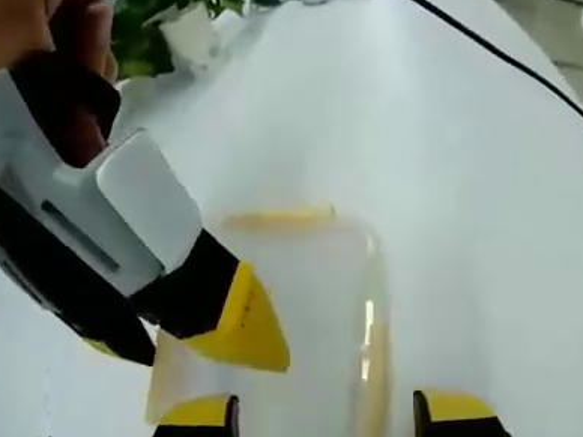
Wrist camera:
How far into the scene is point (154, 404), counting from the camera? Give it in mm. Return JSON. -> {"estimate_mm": 207}
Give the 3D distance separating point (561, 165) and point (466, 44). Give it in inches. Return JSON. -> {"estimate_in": 8.6}
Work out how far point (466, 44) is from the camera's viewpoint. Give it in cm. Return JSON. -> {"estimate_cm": 32.3}
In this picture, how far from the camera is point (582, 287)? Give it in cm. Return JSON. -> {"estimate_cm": 14.9}
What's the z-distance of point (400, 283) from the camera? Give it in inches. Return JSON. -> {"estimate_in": 7.9}
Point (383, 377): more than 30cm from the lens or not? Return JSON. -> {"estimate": false}
